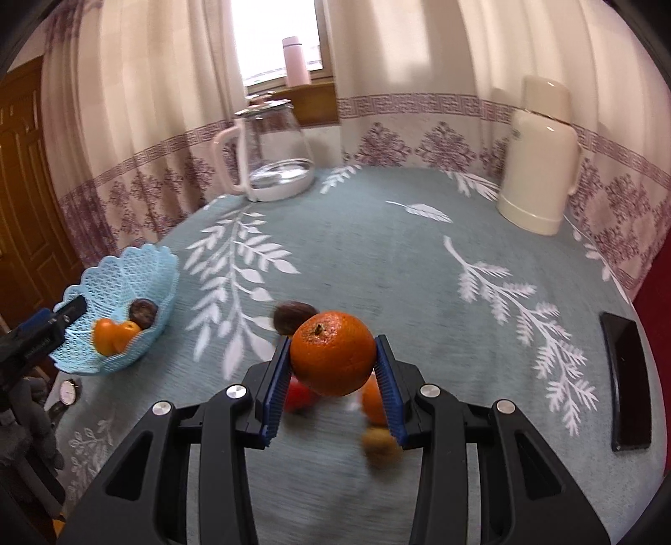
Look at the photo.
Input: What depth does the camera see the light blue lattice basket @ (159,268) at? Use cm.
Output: Roughly 29.4 centimeters.
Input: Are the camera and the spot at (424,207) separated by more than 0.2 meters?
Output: Yes.
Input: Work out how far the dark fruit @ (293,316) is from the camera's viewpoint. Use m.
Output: Approximately 0.208 meters.
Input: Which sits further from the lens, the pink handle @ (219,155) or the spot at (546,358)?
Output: My answer is the pink handle @ (219,155).
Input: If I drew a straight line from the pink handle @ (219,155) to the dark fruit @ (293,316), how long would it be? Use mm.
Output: Estimated: 358 millimeters.
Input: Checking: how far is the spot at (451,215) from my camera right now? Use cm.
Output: It's about 35.4 centimeters away.
